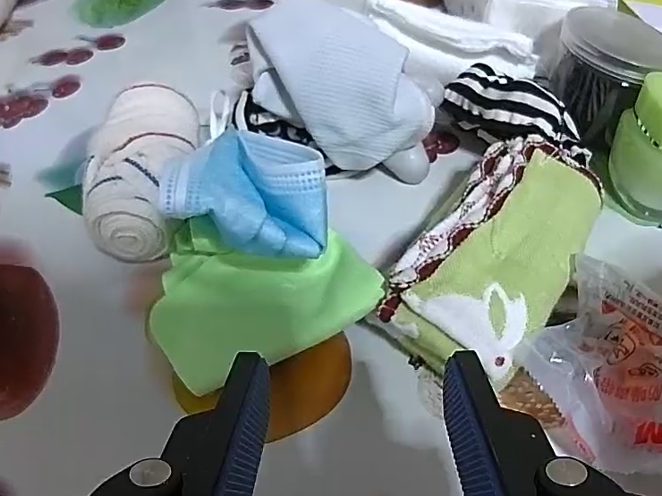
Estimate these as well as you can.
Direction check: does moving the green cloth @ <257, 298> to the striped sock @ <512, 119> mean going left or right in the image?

right

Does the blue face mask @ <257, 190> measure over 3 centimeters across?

yes

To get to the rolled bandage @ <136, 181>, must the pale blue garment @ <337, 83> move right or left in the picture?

left

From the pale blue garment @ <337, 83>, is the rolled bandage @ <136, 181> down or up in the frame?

down

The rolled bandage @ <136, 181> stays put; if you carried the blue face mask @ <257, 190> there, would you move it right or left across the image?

left

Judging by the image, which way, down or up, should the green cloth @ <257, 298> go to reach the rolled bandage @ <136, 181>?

up

